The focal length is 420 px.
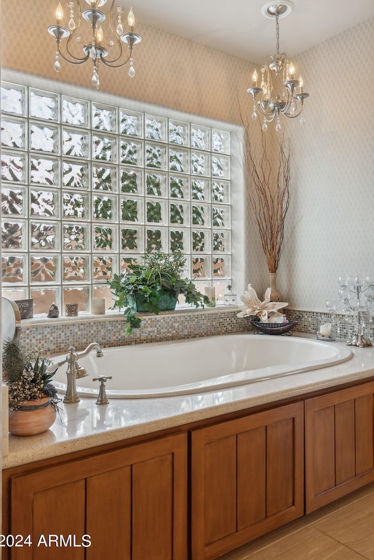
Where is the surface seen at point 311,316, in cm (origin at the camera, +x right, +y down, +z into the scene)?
(100, 29, 339)

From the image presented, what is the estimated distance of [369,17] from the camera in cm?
298

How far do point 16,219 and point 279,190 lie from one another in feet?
7.06

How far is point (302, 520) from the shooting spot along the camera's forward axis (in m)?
2.01

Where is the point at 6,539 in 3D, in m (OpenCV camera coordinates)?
(-0.51, 0.74, 1.20)

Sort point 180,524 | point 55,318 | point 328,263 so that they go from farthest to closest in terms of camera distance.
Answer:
point 328,263 > point 55,318 > point 180,524

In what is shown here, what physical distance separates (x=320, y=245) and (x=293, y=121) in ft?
3.59

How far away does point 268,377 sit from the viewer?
2.02 meters

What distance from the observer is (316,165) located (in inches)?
133

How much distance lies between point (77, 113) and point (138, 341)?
1600mm

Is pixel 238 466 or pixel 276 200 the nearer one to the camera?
pixel 238 466

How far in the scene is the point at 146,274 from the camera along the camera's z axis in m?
2.93

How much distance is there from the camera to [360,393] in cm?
221

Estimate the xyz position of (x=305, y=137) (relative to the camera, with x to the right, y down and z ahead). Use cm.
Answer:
(96, -117, 347)

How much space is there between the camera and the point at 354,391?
2.17 meters

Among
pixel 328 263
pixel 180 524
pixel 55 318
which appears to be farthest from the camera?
pixel 328 263

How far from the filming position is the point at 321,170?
131 inches

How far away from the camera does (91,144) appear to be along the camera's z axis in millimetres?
2908

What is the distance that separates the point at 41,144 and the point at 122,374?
5.07 feet

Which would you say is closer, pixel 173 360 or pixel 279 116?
pixel 173 360

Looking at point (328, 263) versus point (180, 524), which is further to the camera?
point (328, 263)

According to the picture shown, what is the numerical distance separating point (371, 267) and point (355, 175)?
685 millimetres

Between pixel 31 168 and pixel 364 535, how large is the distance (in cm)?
268
